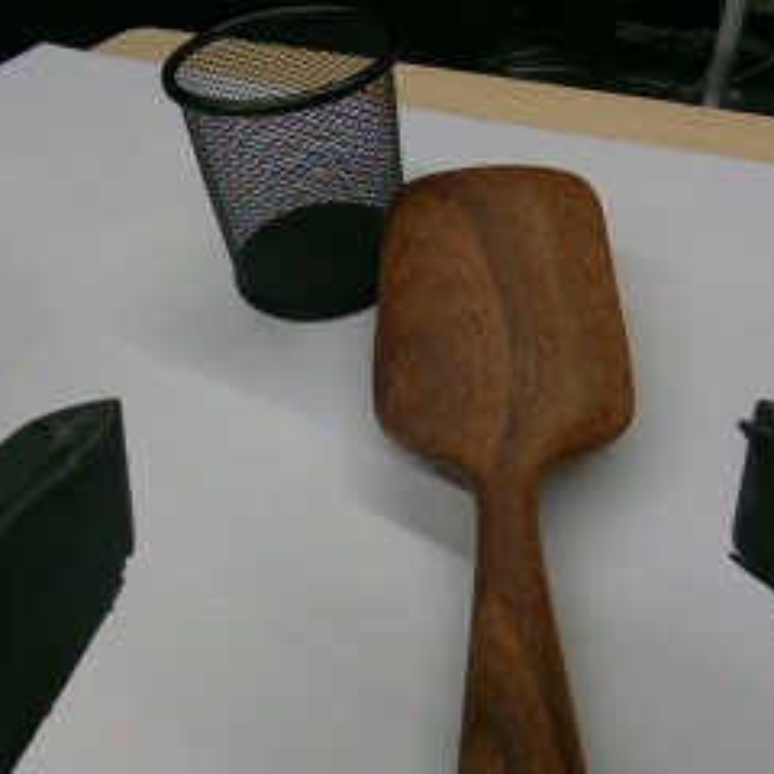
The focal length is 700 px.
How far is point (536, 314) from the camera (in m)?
0.224
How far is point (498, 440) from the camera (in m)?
0.202
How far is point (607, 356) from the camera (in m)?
0.217
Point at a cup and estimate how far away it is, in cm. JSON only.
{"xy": [298, 104], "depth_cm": 23.1}
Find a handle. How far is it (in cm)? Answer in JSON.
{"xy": [520, 733], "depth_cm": 15.8}
